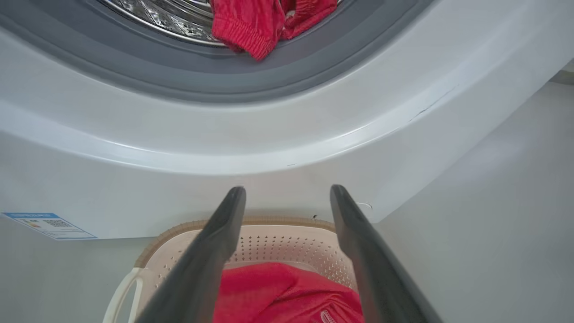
**Question:** Guess how far the surface at (382, 58) is from the lens.
**Answer:** Somewhere near 165 millimeters.

**Question:** Depth reading at the surface at (105, 110)?
**Answer:** Close to 171 millimeters.

**Question:** Range to the surface at (296, 16)?
**Answer:** Depth: 185 millimeters.

**Question:** what is the distance from camera to the surface at (405, 232) minus the distance to the surface at (322, 194)
**Answer:** Just about 169 millimeters.

**Question:** the camera and the surface at (374, 198) more than 700 millimeters apart? (yes/no)
**Answer:** No.

**Question:** What's the camera's distance to the surface at (136, 100)?
**Answer:** Looks like 170 millimeters.

